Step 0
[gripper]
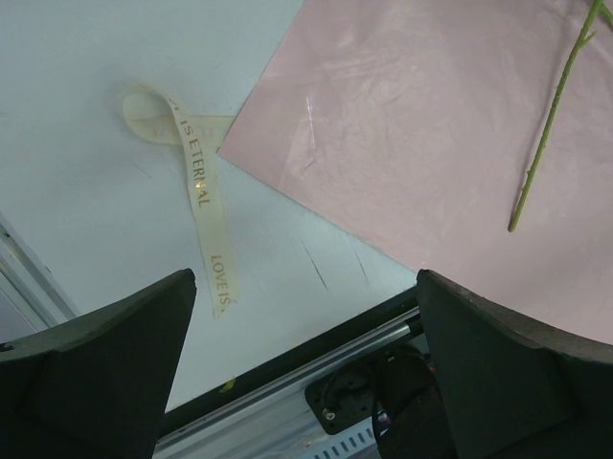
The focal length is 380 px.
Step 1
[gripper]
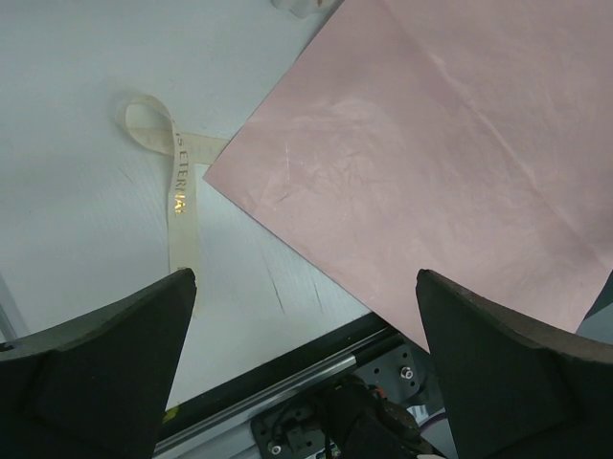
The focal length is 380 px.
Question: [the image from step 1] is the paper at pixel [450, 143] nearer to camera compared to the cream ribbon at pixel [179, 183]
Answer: nope

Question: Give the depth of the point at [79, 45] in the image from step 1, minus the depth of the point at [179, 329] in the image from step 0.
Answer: 166 mm

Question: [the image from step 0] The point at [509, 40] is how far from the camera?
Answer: 325 mm

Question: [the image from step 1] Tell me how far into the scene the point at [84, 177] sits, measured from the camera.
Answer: 310 mm

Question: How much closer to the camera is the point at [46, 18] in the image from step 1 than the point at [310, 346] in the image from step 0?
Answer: 100 mm

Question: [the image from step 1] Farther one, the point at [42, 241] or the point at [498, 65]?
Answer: the point at [498, 65]

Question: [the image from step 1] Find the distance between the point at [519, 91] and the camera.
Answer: 462 mm

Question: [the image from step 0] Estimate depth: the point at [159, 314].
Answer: 115 mm

